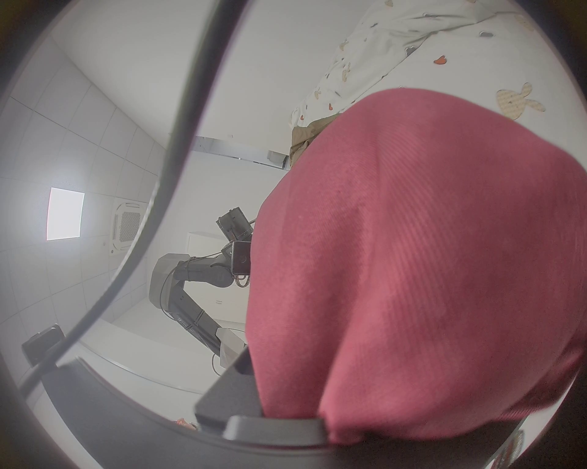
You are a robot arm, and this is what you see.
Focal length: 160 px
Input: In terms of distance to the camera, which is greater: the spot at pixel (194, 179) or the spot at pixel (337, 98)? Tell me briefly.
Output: The spot at pixel (194, 179) is the farther one.
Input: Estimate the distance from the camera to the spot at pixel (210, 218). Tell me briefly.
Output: Maybe 2.87 metres.
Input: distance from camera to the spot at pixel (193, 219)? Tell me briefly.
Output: Roughly 2.79 metres from the viewpoint.
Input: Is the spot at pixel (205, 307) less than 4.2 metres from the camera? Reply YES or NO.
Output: YES.
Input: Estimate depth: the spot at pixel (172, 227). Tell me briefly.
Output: About 2.67 metres from the camera.
